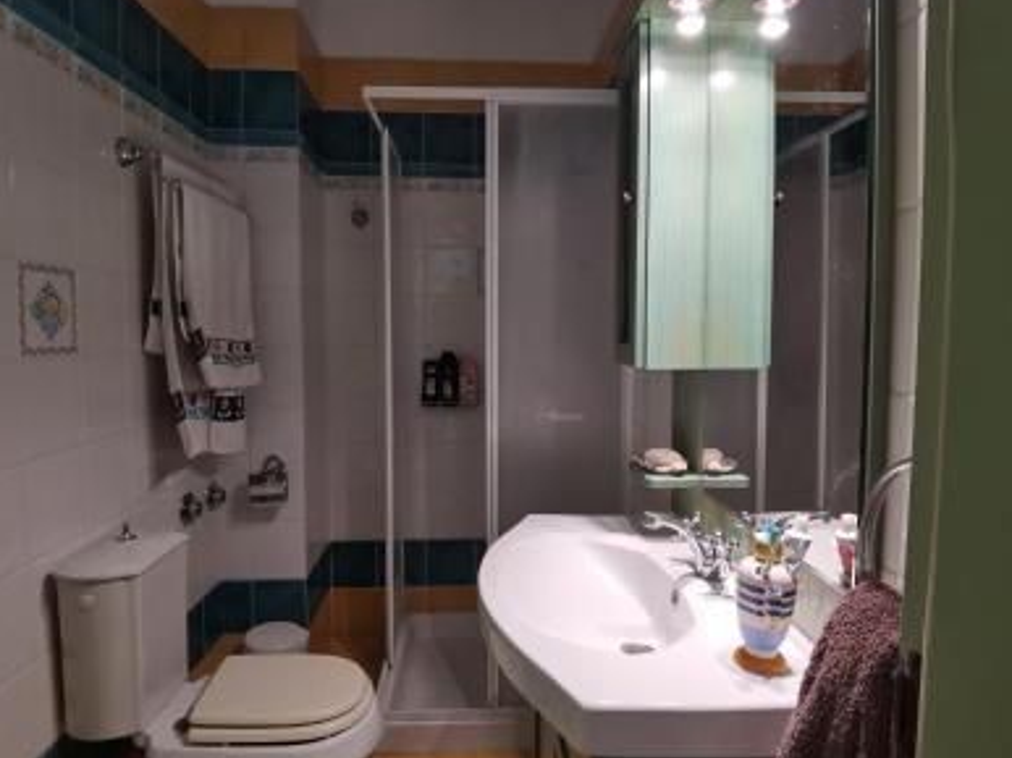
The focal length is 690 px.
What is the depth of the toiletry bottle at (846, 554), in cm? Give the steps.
Endpoints: (846, 513), (846, 588)
True span ≈ 11.1 cm
Span in pixels = 588 − 513 = 75 px
Distance from the camera = focal length × true span / span in pixels = 690 × 11.1 / 75 = 102.1 cm
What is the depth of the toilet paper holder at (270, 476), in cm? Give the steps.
Endpoints: (270, 453), (269, 504)
True span ≈ 17.7 cm
Span in pixels = √((270 − 269)² + (504 − 453)²) = 51 px
Distance from the camera = focal length × true span / span in pixels = 690 × 17.7 / 51 = 239.5 cm
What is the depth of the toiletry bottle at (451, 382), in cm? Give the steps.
Endpoints: (450, 350), (451, 406)
True span ≈ 22.7 cm
Span in pixels = √((451 − 450)² + (406 − 350)²) = 56 px
Distance from the camera = focal length × true span / span in pixels = 690 × 22.7 / 56 = 279.7 cm
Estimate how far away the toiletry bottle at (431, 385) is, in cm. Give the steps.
Endpoints: (431, 357), (429, 407)
True span ≈ 20.0 cm
Span in pixels = √((431 − 429)² + (407 − 357)²) = 50 px
Distance from the camera = focal length × true span / span in pixels = 690 × 20.0 / 50 = 276.0 cm
